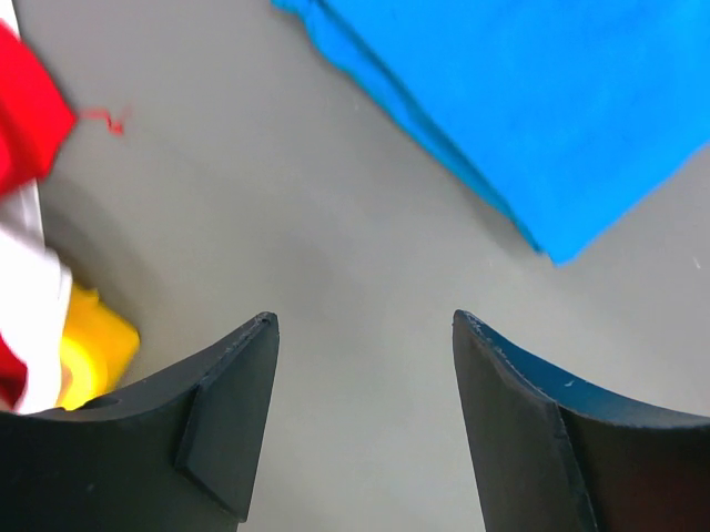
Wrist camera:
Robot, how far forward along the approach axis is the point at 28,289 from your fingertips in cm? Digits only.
5.1
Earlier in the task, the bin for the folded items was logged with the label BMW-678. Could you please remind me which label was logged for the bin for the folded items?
The bin for the folded items was logged with the label BMW-678.
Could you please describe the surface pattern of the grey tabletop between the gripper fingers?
Plain and smooth, without a pattern
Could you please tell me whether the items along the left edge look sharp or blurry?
The items along the left edge look somewhat blurry.
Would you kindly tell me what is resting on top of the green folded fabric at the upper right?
The folded fabric at the upper right is actually blue, and nothing can be seen resting on it.
